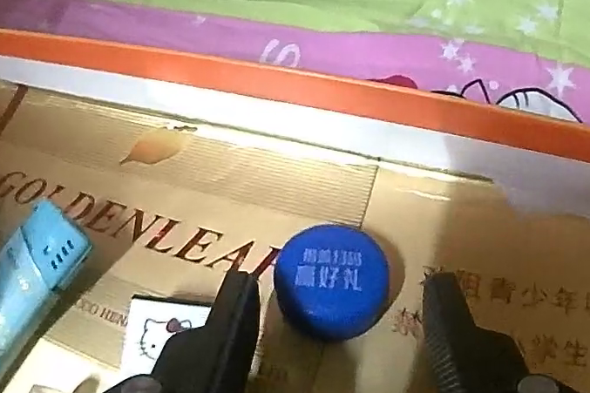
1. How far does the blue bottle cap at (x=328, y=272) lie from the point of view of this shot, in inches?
5.2
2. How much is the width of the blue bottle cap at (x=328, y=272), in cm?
2.9
